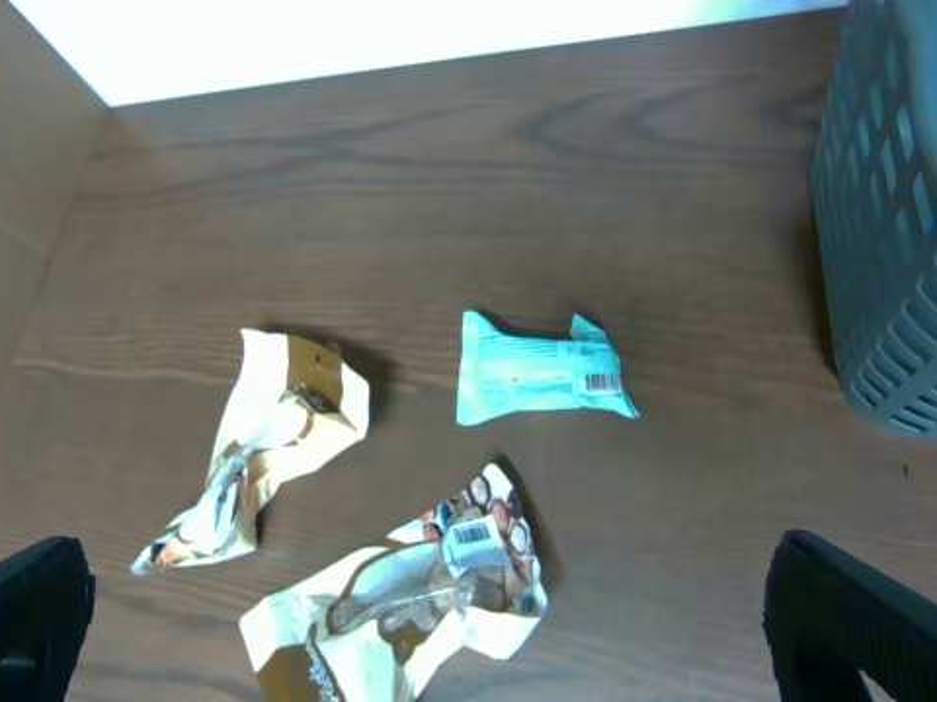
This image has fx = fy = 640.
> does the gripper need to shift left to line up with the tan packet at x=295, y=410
yes
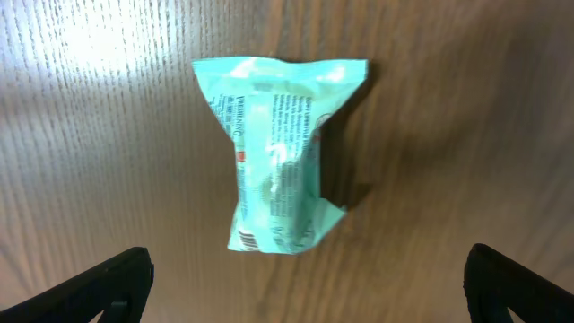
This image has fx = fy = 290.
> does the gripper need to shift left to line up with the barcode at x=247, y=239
yes
